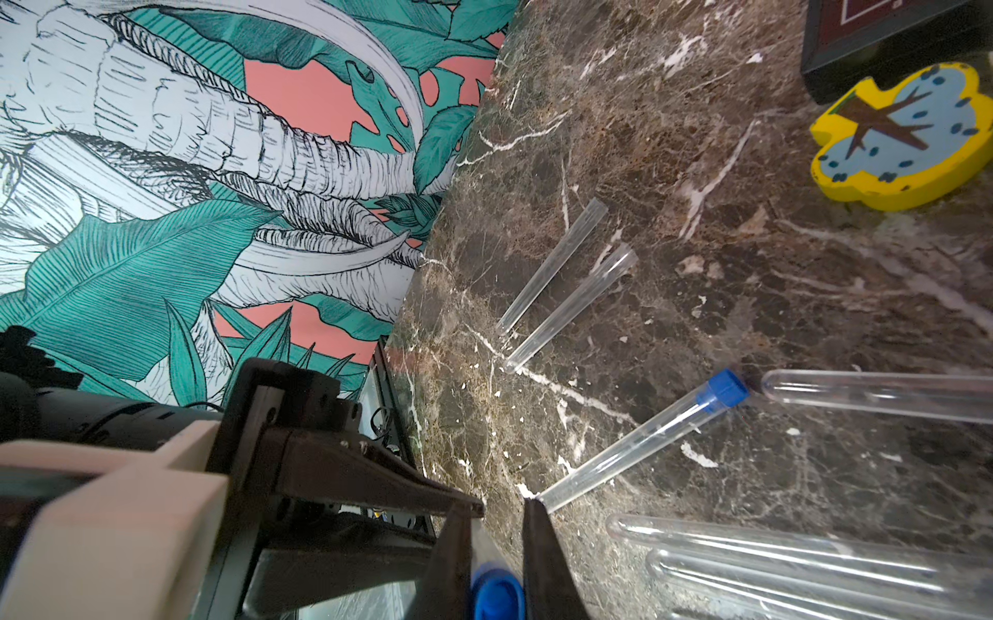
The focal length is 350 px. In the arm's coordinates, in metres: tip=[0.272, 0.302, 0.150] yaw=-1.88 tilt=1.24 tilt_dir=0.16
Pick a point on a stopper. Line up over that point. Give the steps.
Stopper: at (497, 595)
Where the gripper would land: (494, 517)
Offset right in the picture ≈ 0.006 m
Offset up in the picture ≈ -0.015 m
Picture right, in the arm's axes = (cos(yaw), sin(yaw)) = (cos(-1.88), sin(-1.88)) = (-0.304, -0.953)
Picture up, in the arm's axes = (-sin(yaw), cos(yaw)) = (0.953, -0.304)
Move = offset right · picture right + offset up · picture up = 0.006 · (-0.304, -0.953) + (-0.015) · (0.953, -0.304) = (-0.016, -0.001) m
Target = tip + move = (0.272, 0.302) + (-0.016, -0.001) = (0.256, 0.301) m
Length of the move = √((-0.016)² + (-0.001)²) = 0.016 m
Lined up before moving (within 0.02 m)? 0.016 < 0.02, so yes
